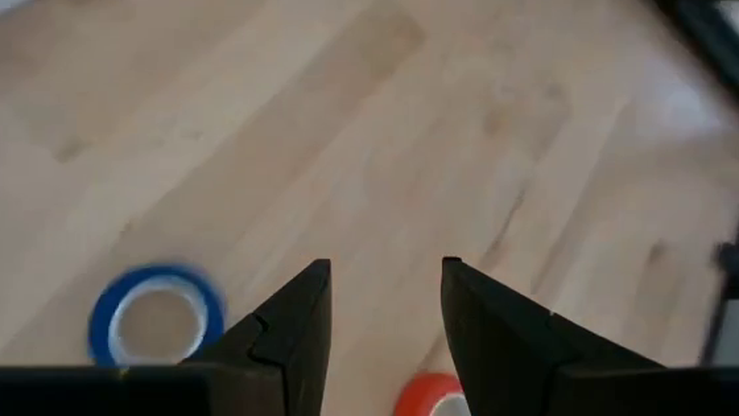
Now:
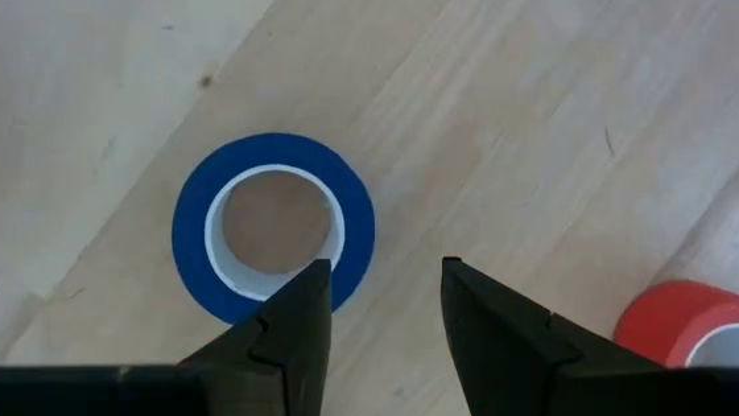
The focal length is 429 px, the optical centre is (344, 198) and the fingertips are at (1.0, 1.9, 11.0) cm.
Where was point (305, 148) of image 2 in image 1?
[191, 270]
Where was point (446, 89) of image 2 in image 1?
[284, 238]
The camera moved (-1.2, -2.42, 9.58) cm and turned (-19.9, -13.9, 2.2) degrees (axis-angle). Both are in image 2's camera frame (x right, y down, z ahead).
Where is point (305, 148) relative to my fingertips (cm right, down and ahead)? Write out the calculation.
In image 1: (191, 270)
Lens distortion: small
With the camera's turn undone = (191, 270) rotated by (19.9, 13.9, -2.2) degrees = (302, 123)
Disparity in y = 123 - 148 = -25 px
Pixels from centre = 123 - 198 = -75 px
Depth = (focal length · move down - pixels from centre · move ahead) / disparity = (429 · (-2.42) - (-75) · 9.58) / (-25) = (-1038.18 - (-718.5)) / (-25) = -319.68 / (-25) = 12.8 cm
Right of the camera = (x - centre x) · depth / focal length = (305 - 344) · 12.8 / 429 = -1.2 cm
Down from the camera = (y - centre y) · depth / focal length = (148 - 198) · 12.8 / 429 = -1.5 cm
Offset = (right, down, depth) - fingertips = (-1.2, -1.5, 12.8) - (1.0, 1.9, 11.0) = (-2.2, -3.4, 1.8) cm
Would the fingertips close on that exact spot? no
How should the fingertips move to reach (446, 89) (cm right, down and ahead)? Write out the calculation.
In image 1: (284, 238)
Lens distortion: small
With the camera's turn undone = (284, 238) rotated by (19.9, 13.9, -2.2) degrees = (388, 86)
Disparity in x = 388 - 446 = -58 px
Pixels from centre = 388 - 344 = 44 px
Depth = (focal length · move right - pixels from centre · move ahead) / disparity = (429 · (-1.2) - 44 · 9.58) / (-58) = (-514.8 - 421.52) / (-58) = -936.32 / (-58) = 16.1 cm
Right of the camera = (x - centre x) · depth / focal length = (446 - 344) · 16.1 / 429 = 3.8 cm
Down from the camera = (y - centre y) · depth / focal length = (89 - 198) · 16.1 / 429 = -4.1 cm
Offset = (right, down, depth) - fingertips = (3.8, -4.1, 16.1) - (1.0, 1.9, 11.0) = (2.8, -6.0, 5.1) cm
Would the fingertips close on that exact spot? no
